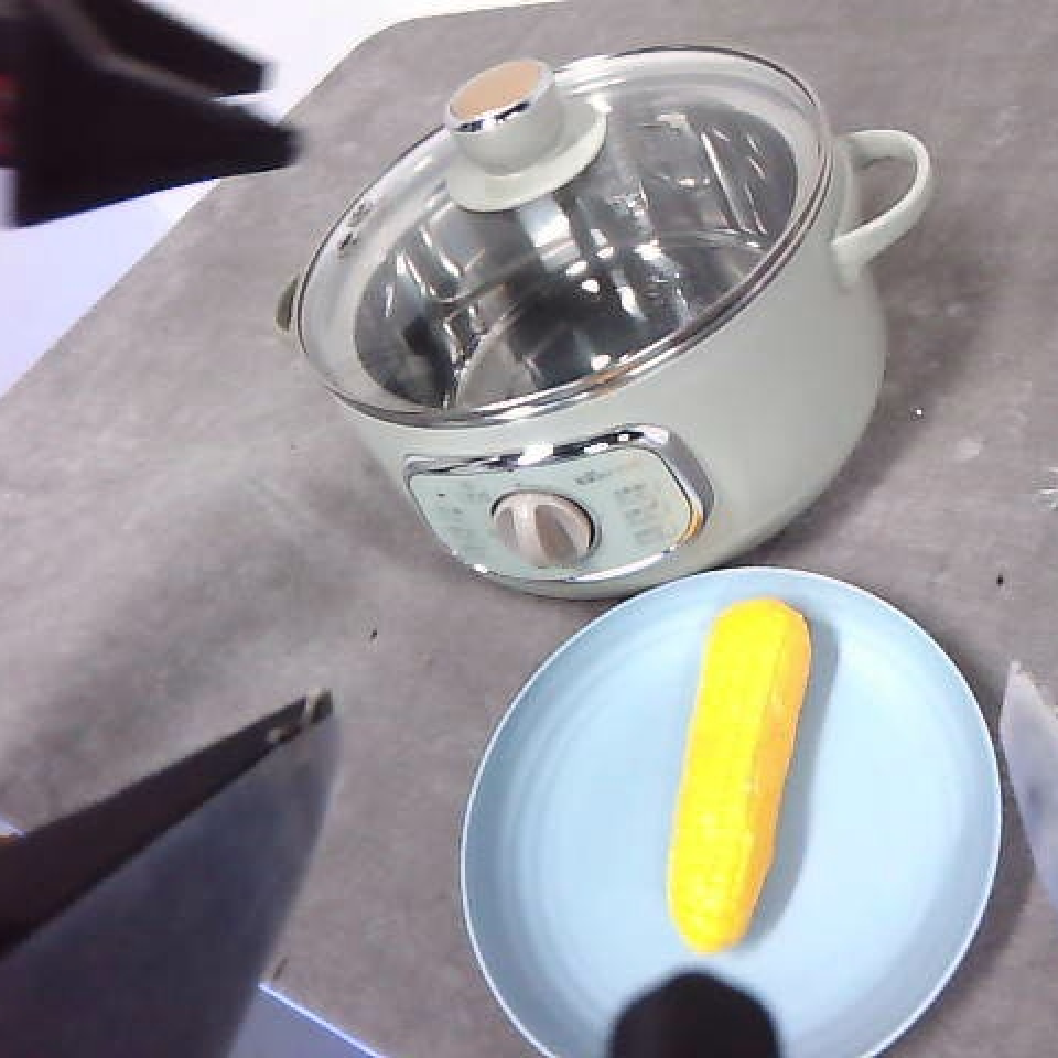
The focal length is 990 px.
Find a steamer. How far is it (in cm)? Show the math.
Location: (772, 397)
Edge pixels: (426, 523), (816, 100)
Apparent span = sqrt((816 - 426)^2 + (523 - 100)^2) = 575 px
Actual span: about 23.5 cm
Distance from the camera = focal length * actual span / apparent span = 990 * 23.5 / 575 = 40.5 cm
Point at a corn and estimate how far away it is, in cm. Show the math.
Location: (743, 759)
Edge pixels: (704, 954), (768, 598)
Apparent span = sqrt((768 - 704)^2 + (954 - 598)^2) = 362 px
Actual span: about 13.1 cm
Distance from the camera = focal length * actual span / apparent span = 990 * 13.1 / 362 = 35.8 cm
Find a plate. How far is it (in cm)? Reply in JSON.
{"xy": [882, 814], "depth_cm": 35.6}
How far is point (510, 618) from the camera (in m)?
0.475
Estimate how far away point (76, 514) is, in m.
0.646
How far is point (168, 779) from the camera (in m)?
0.101
